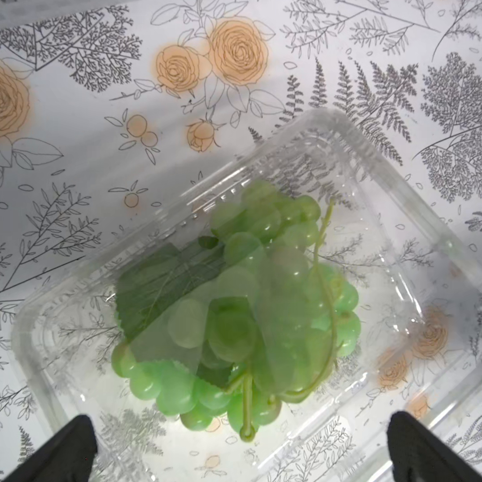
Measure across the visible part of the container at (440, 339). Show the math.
Actual span ≈ 29.0 cm
Opposite edges: (100, 460), (446, 227)
Span in pixels = √((446 − 100)² + (460 − 227)²) = 417 px
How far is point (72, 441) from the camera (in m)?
0.08
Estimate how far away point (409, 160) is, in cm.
22.8
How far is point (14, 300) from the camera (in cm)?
17.3
